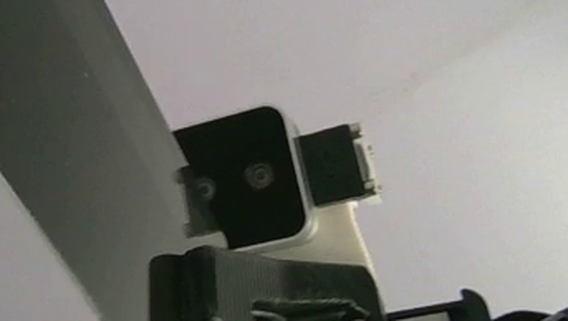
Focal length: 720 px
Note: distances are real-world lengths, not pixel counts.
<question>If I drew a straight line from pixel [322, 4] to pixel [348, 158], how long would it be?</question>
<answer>approximately 46.9 cm</answer>
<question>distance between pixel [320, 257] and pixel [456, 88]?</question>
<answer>approximately 47.7 cm</answer>
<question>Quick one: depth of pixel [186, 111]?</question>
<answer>approximately 66.7 cm</answer>
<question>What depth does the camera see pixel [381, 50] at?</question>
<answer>approximately 66.7 cm</answer>
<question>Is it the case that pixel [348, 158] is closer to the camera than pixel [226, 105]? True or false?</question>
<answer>true</answer>
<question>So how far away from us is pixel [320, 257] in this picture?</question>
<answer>approximately 21.6 cm</answer>
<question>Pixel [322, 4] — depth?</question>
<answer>approximately 66.9 cm</answer>
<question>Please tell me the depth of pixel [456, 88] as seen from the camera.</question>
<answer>approximately 66.4 cm</answer>
